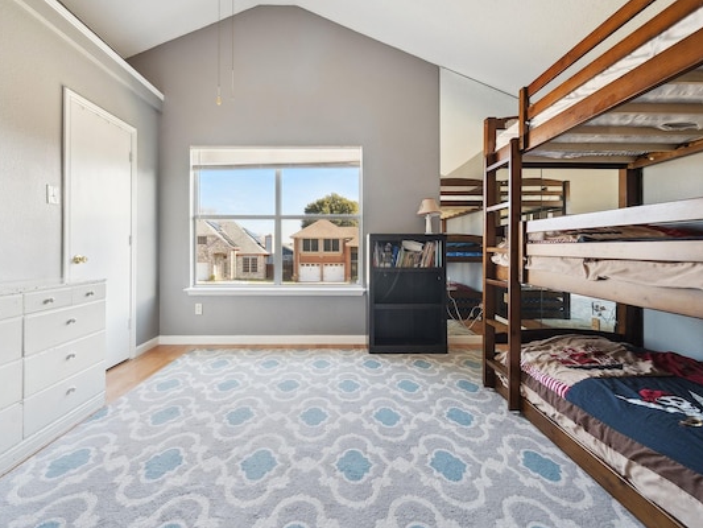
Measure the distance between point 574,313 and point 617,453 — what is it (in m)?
1.96

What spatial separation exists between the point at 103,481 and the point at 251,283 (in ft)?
7.26

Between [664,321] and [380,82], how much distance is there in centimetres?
305

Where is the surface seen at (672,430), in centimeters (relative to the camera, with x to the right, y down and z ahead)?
(115, 60, 121)

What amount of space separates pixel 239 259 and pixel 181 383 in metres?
1.43

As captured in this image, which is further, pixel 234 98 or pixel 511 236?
pixel 234 98

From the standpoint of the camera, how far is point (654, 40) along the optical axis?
1110mm

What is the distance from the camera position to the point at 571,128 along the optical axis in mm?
1517

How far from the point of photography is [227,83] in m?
3.17

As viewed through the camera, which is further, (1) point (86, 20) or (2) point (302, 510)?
(1) point (86, 20)

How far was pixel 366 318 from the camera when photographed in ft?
10.8

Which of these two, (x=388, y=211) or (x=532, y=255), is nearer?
(x=532, y=255)

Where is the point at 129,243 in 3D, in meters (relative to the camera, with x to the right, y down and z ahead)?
(-1.97, -0.18, 2.78)

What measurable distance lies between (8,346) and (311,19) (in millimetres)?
3549

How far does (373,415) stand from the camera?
191cm

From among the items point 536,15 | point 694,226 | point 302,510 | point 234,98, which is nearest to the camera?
point 302,510

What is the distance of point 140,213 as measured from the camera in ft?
9.56

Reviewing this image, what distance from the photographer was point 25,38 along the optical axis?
1820 millimetres

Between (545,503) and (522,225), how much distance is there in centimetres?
135

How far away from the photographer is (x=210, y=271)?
11.1 feet

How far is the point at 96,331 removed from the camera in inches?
74.9

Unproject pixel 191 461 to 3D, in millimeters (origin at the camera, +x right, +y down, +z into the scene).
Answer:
(-734, 900, 1455)

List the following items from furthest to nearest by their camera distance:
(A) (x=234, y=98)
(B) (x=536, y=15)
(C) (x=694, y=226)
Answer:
(A) (x=234, y=98) > (B) (x=536, y=15) > (C) (x=694, y=226)
